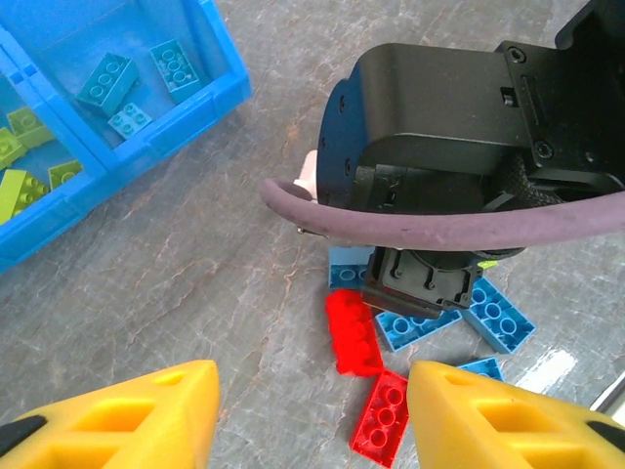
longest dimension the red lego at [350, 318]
6.9 cm.
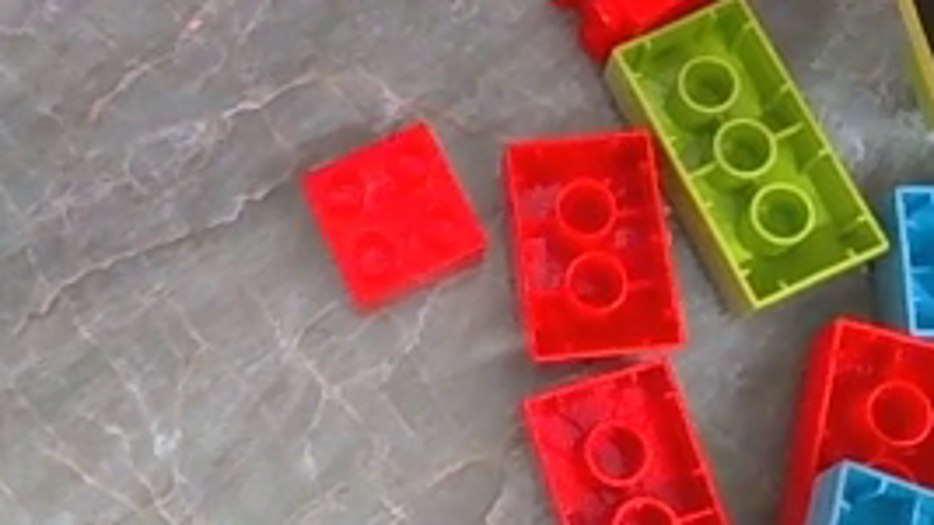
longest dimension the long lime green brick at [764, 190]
6.4 cm.
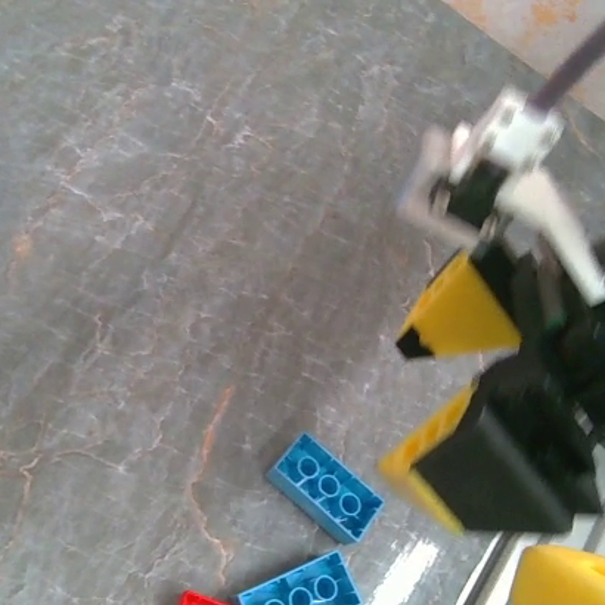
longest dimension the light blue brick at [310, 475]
6.3 cm.
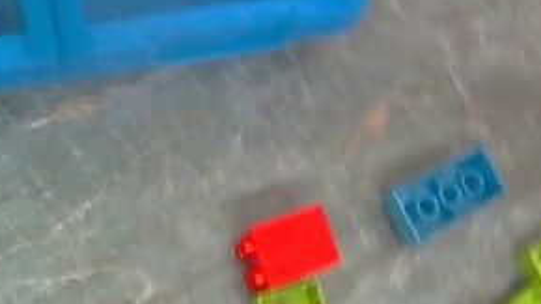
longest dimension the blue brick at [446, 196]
6.7 cm.
